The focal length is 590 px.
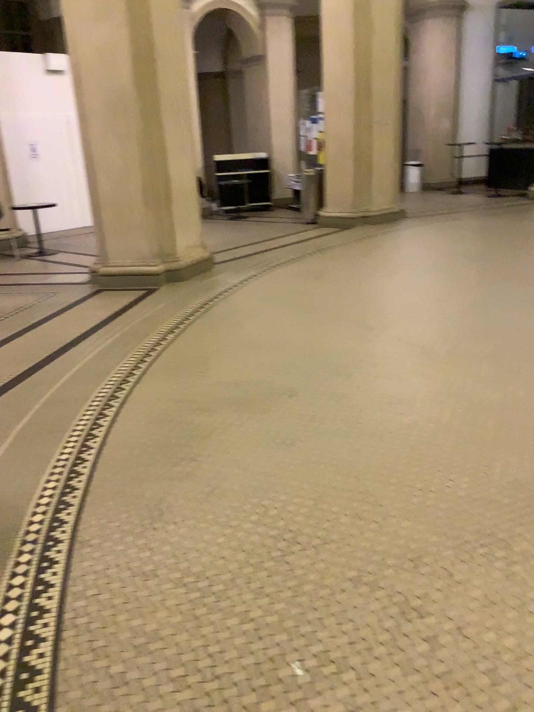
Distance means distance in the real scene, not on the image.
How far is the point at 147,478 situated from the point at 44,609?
0.79 m

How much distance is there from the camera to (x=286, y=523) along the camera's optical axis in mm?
2260

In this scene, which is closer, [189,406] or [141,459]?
[141,459]

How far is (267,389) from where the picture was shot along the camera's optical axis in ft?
11.5

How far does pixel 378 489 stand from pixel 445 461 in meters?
0.38

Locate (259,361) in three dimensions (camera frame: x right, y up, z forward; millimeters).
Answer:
(-48, -89, 3938)

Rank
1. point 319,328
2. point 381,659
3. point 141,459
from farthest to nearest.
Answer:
point 319,328 > point 141,459 > point 381,659

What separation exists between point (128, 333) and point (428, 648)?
11.5 feet

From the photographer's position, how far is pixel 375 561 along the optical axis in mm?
2023

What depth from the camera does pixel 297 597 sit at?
74.0 inches

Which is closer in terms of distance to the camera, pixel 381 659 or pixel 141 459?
pixel 381 659

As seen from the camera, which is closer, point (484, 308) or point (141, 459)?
point (141, 459)

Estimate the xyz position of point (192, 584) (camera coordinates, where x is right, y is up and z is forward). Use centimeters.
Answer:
(-25, -78, 196)

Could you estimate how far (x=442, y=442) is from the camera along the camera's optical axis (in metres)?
2.78

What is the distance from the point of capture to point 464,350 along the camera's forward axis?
3.94 metres

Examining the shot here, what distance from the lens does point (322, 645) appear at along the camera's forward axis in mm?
1699

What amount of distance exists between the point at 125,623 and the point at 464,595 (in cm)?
106

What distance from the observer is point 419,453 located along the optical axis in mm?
2695

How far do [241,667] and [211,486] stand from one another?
0.95 meters

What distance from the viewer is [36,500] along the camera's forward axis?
98.0 inches

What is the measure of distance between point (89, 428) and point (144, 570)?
125 cm

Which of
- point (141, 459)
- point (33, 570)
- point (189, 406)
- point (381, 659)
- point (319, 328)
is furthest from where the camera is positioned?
point (319, 328)

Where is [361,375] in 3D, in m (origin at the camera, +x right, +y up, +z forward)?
(0.59, -0.17, 3.61)
